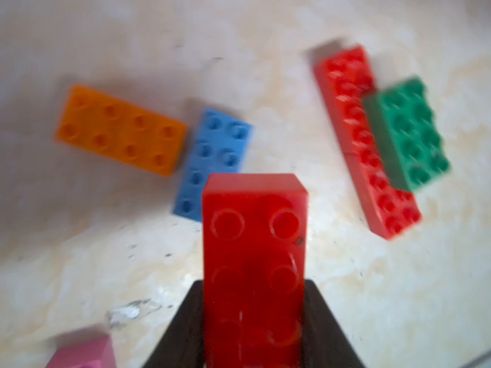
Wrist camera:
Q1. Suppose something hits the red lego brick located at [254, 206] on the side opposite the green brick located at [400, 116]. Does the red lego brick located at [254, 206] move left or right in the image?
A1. Right

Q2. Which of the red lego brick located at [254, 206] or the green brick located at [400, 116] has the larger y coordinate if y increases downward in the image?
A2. The red lego brick

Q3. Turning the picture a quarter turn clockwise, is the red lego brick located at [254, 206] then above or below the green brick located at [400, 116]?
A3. Above

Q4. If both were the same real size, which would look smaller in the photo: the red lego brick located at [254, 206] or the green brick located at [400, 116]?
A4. The green brick

